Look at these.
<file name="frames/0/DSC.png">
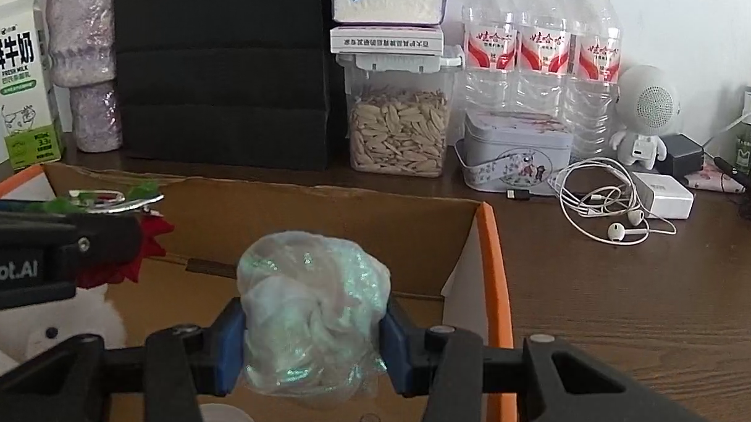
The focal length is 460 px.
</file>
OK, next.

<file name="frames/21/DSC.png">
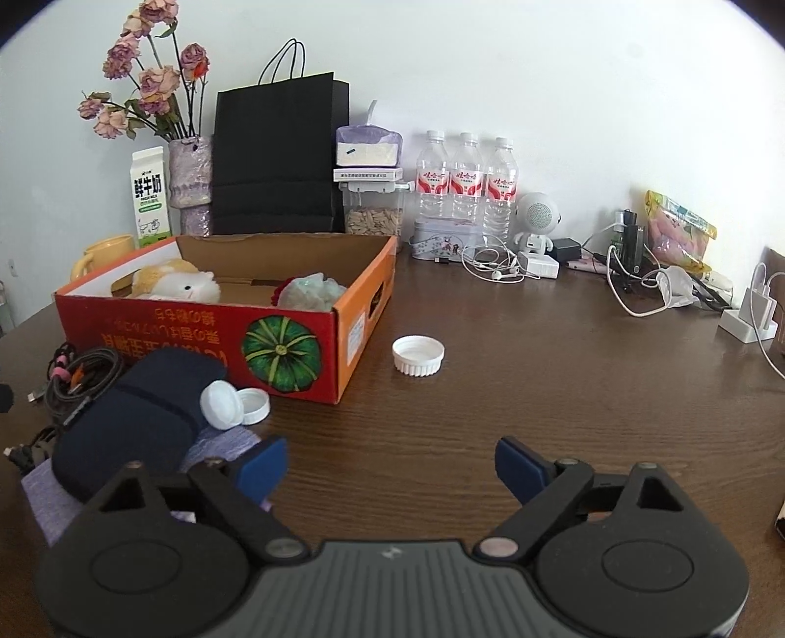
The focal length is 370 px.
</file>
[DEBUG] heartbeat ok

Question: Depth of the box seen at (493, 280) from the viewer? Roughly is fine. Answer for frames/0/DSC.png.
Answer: The camera is separated from the box seen at (493, 280) by 7 inches.

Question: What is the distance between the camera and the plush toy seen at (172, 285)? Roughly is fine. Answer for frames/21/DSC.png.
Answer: The plush toy seen at (172, 285) is at a depth of 13 inches.

